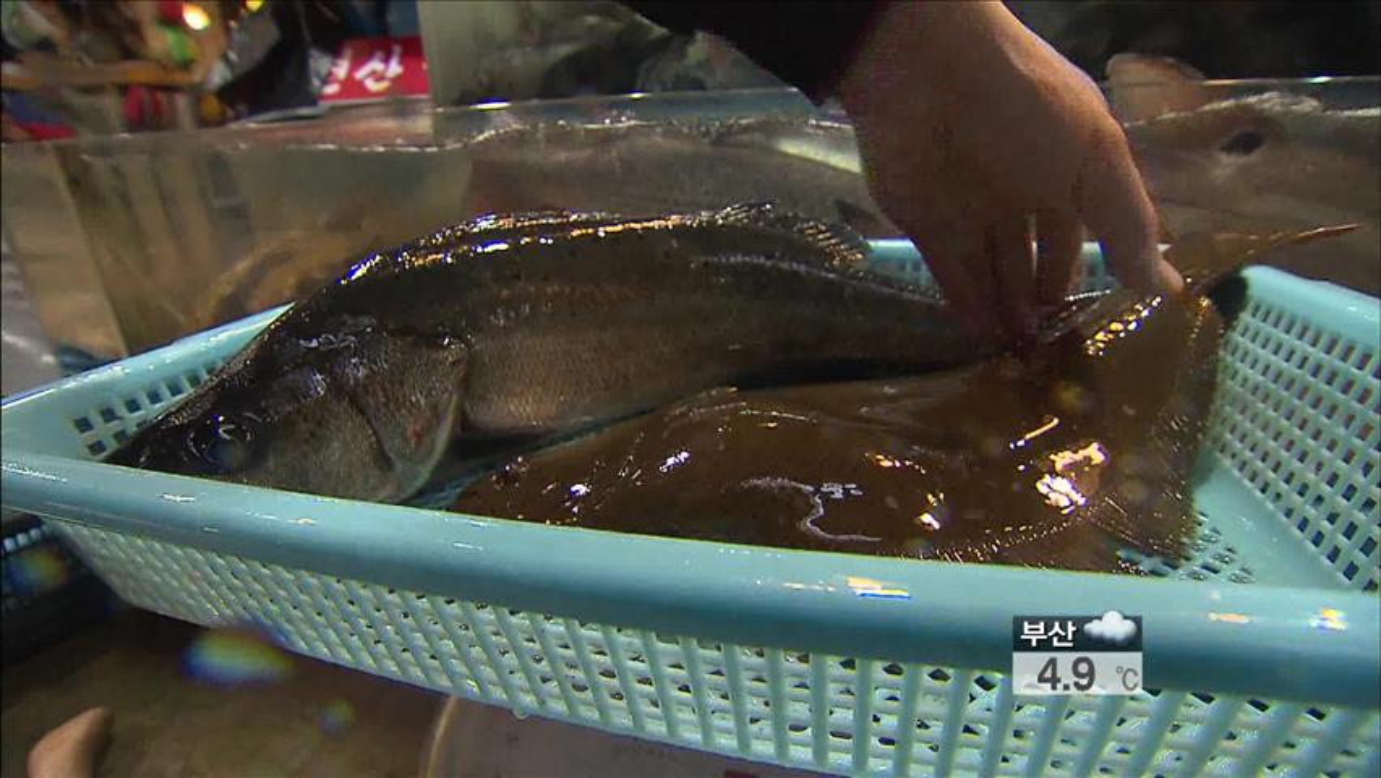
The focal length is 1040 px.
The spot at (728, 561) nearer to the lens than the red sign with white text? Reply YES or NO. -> YES.
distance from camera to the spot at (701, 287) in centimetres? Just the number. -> 89.2
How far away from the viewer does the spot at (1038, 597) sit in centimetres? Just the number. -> 46.1
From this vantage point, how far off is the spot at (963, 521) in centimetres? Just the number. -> 70.2
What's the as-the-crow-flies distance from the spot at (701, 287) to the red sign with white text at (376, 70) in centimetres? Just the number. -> 130.8
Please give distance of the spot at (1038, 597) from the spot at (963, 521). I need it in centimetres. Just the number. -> 24.2
